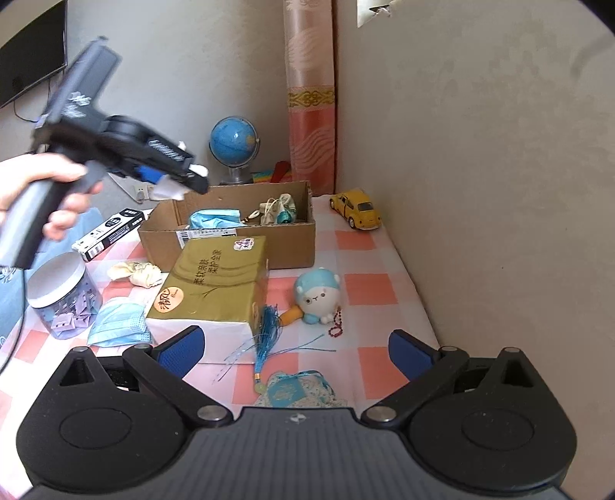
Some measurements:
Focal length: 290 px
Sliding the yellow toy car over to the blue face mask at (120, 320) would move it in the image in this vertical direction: down.
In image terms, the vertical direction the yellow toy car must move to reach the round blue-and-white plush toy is down.
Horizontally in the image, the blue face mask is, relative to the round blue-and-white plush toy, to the left.
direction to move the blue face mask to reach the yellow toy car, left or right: right
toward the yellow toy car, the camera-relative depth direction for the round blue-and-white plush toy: farther
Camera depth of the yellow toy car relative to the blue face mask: farther.
